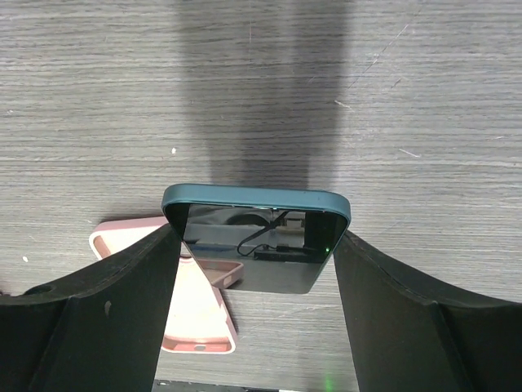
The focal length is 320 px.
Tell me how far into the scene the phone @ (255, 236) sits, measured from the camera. 135 millimetres
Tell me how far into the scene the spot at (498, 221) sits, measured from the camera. 191 millimetres
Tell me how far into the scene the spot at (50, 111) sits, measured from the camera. 175 millimetres
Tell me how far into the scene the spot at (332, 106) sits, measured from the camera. 160 millimetres
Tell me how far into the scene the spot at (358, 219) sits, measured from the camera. 200 millimetres
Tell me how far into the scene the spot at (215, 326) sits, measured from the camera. 283 millimetres
